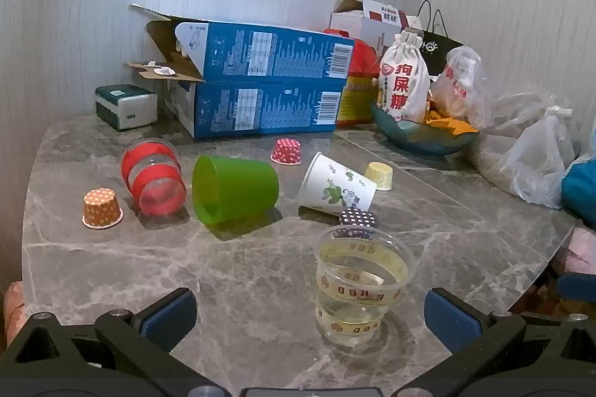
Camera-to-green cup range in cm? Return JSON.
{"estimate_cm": 34.8}
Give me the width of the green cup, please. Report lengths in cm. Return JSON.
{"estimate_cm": 6.2}
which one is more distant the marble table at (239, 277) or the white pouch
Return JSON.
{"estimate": "white pouch"}
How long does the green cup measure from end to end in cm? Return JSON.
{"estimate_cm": 9.6}
